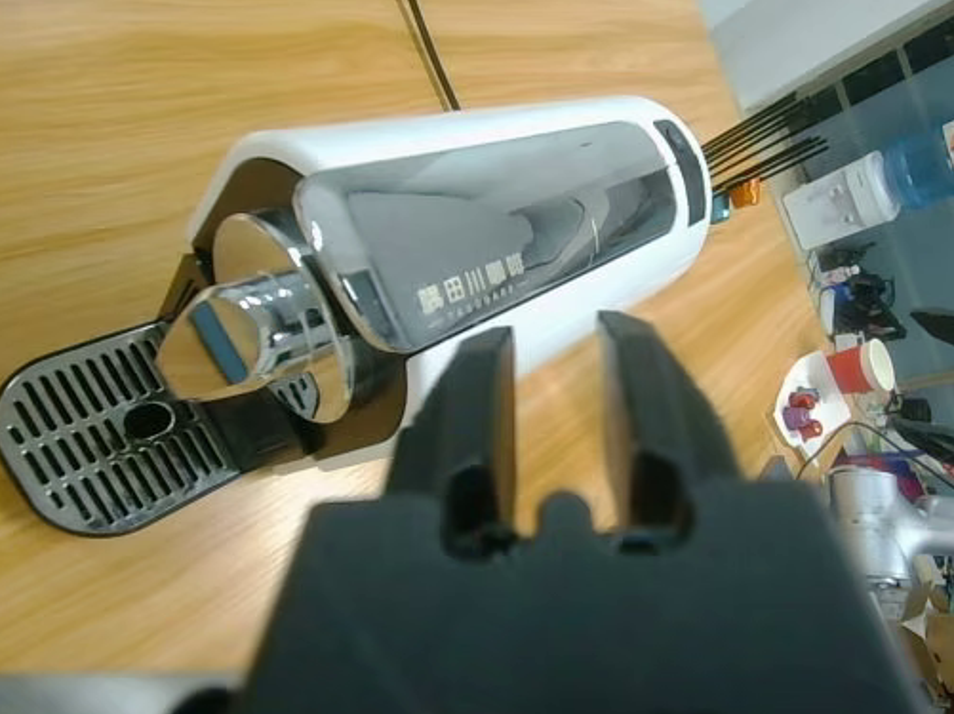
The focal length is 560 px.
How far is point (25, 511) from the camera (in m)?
0.241
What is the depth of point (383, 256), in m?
0.139
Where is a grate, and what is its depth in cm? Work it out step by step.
Position in the image: (101, 448)
Edge pixels: (61, 352), (149, 520)
Span in the image = sqrt((149 - 61)**2 + (520 - 352)**2) = 190 px
Real span ~ 8.2 cm
Distance = focal length * real span / span in the image = 560 * 8.2 / 190 = 24.2 cm
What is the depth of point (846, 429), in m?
0.825
